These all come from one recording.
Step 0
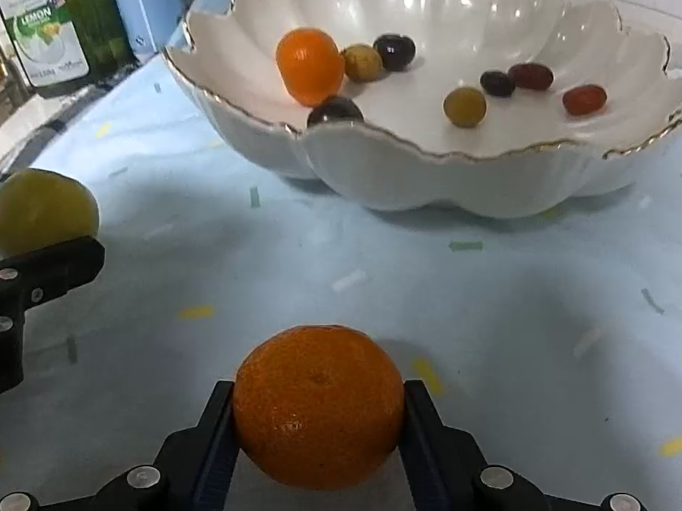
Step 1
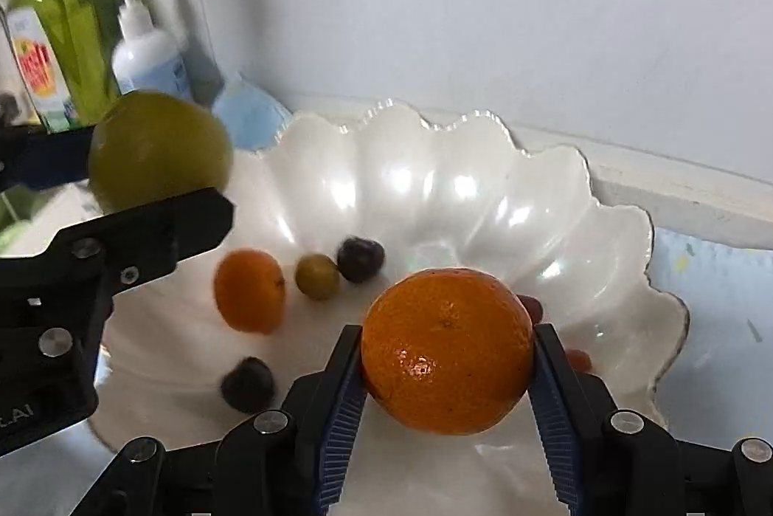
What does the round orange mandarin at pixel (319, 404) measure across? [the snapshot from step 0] 4.2 centimetres
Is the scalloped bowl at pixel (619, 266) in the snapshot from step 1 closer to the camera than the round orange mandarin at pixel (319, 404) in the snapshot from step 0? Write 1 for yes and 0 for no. 0
